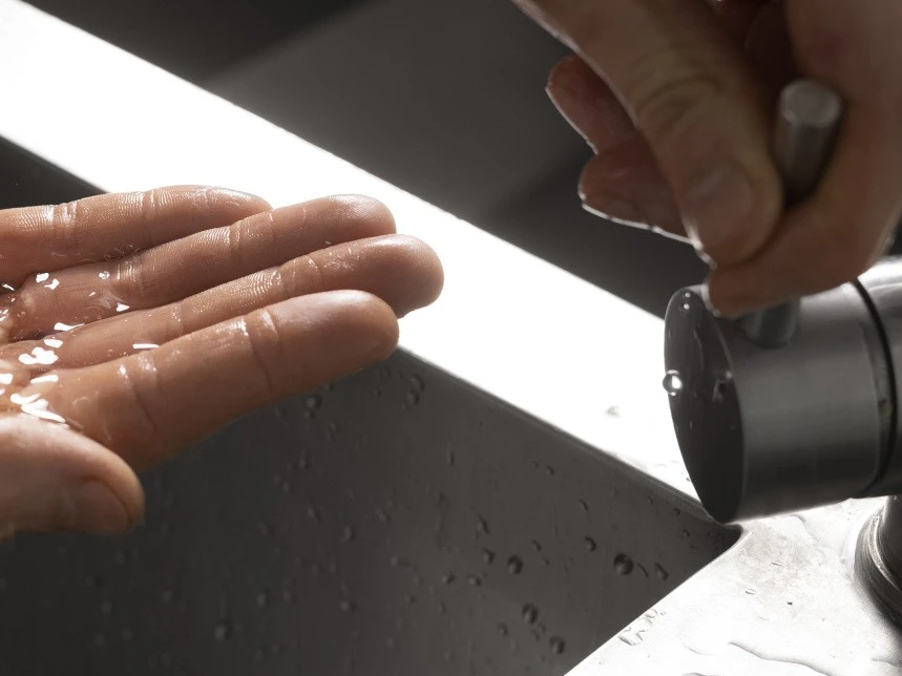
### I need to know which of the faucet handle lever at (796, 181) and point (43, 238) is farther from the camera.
point (43, 238)

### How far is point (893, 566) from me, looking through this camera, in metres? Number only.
0.624

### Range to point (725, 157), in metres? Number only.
0.577

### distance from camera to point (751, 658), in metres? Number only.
0.614

